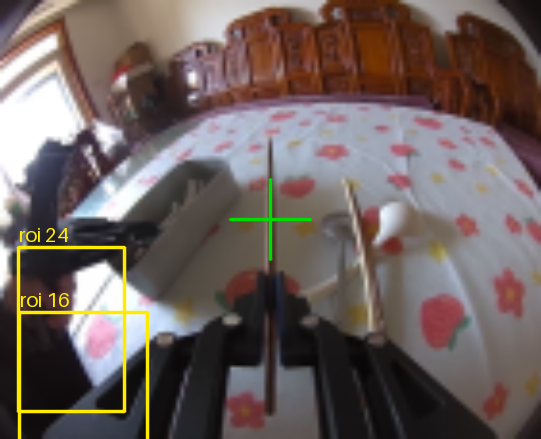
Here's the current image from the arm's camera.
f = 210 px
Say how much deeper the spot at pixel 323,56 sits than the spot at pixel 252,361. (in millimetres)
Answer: 880
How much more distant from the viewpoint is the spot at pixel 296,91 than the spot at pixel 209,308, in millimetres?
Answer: 963
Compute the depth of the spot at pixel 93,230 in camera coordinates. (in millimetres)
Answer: 189
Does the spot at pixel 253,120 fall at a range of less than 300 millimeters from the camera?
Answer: no
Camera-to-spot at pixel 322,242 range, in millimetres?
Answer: 216
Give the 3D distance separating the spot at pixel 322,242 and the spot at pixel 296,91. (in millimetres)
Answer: 1252
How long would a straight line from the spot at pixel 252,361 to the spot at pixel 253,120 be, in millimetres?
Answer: 631
